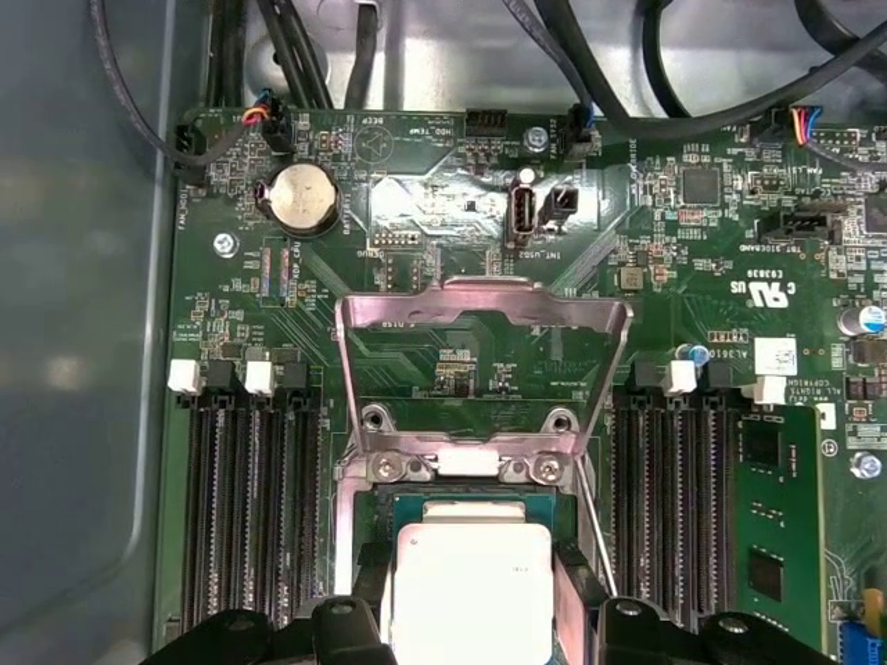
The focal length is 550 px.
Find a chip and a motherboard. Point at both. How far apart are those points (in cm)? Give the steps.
Chip: at (700, 190), depth ≈ 17.0 cm
Motherboard: at (735, 248), depth ≈ 16.9 cm
Difference across the image ≈ 2.1 cm
Depth difference = 17.0 − 16.9 = 0.1 cm
Total distance = √(difference across the image² + depth difference²) = √(2.1² + 0.1²) = 2.1 cm
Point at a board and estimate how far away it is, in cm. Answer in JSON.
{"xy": [660, 236], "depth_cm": 16.9}
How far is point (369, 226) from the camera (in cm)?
16.8
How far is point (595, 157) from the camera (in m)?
0.171
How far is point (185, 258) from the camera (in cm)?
16.6
